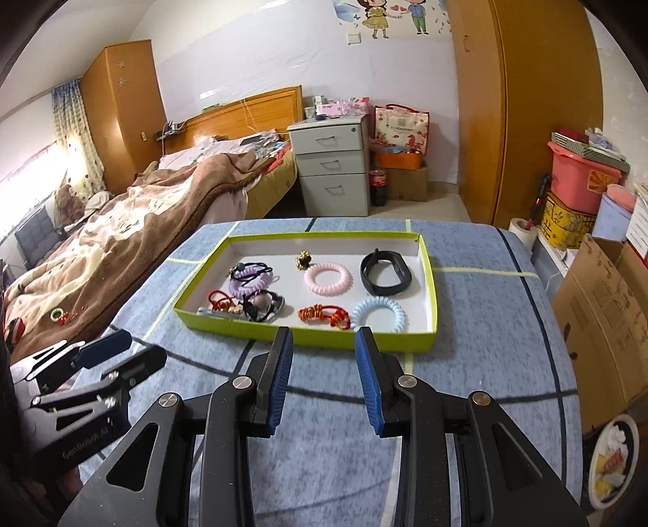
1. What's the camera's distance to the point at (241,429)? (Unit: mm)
61
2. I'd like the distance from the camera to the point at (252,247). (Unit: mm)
353
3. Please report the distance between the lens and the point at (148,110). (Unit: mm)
1509
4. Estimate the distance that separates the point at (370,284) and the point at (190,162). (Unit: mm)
1760
